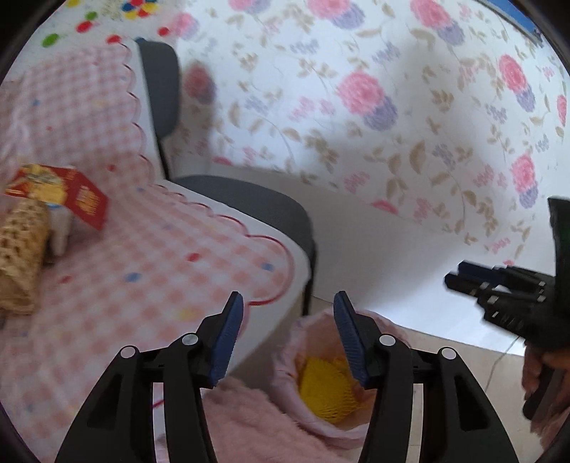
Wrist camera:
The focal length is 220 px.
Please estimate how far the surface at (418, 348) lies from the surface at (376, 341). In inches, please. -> 32.4 in
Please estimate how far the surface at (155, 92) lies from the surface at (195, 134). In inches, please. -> 12.4 in
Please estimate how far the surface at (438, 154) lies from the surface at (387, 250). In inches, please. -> 12.1 in
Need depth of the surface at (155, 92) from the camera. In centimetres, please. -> 31.3 cm
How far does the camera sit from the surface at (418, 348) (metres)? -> 0.652 m
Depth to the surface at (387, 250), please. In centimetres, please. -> 58.8 cm
